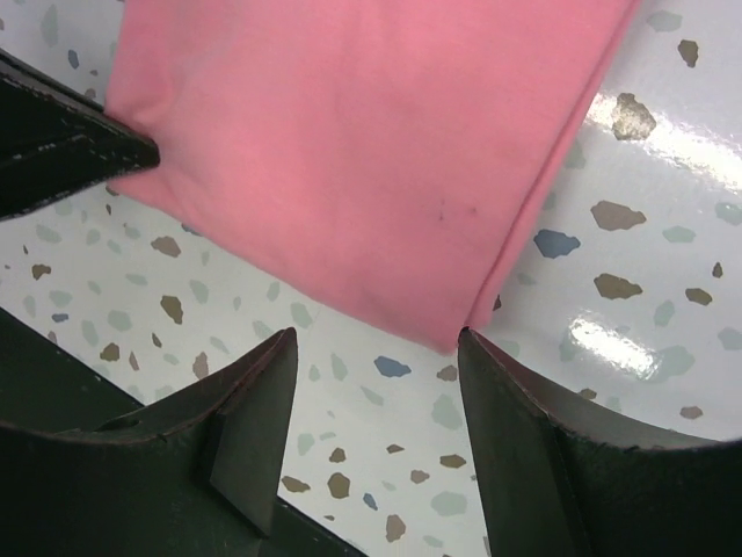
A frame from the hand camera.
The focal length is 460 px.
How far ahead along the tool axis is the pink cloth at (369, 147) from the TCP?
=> About 3.3 in along the axis.
